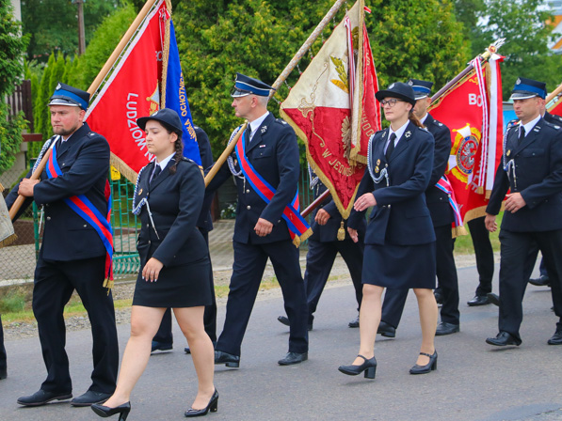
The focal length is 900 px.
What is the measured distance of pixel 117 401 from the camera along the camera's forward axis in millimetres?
4854

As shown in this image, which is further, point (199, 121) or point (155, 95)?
point (199, 121)

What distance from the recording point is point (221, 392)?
5.77m

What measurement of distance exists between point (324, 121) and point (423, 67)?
9.25 meters

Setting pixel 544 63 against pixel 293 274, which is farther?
pixel 544 63

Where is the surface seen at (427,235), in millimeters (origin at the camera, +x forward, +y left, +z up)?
(6150, -1004, -170)

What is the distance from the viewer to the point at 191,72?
14570 mm

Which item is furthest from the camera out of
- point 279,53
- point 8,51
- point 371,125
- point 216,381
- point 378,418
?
point 279,53

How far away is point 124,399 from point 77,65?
18.7m

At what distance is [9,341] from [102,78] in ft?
8.97

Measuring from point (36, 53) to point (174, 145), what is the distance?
1397 inches

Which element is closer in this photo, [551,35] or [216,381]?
[216,381]

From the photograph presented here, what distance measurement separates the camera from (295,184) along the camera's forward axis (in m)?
6.34

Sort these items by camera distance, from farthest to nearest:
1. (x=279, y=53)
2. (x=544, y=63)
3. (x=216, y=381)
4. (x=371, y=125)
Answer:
(x=544, y=63) → (x=279, y=53) → (x=371, y=125) → (x=216, y=381)

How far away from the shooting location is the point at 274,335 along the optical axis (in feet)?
25.0

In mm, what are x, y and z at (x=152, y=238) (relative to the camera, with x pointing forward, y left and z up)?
(5220, 748, -162)

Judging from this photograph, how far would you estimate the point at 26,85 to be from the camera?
19240mm

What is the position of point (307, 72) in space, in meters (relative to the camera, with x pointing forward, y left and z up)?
(7.09, -0.21, 1.09)

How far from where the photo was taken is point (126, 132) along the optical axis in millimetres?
6470

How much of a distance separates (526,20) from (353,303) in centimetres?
2870

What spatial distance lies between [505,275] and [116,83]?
3247 millimetres

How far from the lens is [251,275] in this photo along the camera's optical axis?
21.2ft

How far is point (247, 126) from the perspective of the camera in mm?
6534
